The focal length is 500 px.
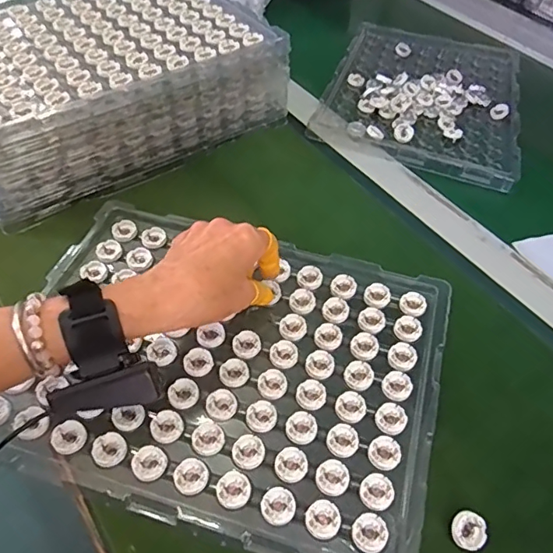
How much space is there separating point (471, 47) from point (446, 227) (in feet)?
1.453

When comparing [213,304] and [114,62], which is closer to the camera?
[213,304]

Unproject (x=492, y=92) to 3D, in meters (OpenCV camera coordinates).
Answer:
(0.317, -0.270, 0.726)

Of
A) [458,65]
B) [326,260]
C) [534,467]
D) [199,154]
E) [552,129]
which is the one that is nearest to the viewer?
[534,467]

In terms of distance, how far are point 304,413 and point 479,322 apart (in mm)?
181

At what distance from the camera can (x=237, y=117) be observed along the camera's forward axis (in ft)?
1.943

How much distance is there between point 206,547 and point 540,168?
0.955 meters

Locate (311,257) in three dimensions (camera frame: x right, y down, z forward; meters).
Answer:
(0.034, -0.018, 0.476)

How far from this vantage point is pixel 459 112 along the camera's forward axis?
672mm

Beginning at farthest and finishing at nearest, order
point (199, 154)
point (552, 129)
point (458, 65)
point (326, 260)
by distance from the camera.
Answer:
1. point (552, 129)
2. point (458, 65)
3. point (199, 154)
4. point (326, 260)

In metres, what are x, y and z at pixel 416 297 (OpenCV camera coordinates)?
(0.126, 0.019, 0.449)

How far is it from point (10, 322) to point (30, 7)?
437 mm

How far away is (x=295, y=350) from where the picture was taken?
416mm

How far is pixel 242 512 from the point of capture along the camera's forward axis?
33.9 centimetres

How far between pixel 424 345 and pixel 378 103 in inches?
14.80

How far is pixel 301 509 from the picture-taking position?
0.341 metres

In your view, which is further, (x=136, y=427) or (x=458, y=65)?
(x=458, y=65)

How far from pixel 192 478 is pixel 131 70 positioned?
39.3 centimetres

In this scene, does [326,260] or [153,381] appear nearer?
[153,381]

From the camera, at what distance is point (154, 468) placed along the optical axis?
355mm

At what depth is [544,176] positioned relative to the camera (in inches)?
38.80

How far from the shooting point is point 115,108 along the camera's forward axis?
0.494 metres

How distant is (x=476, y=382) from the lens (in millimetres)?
412
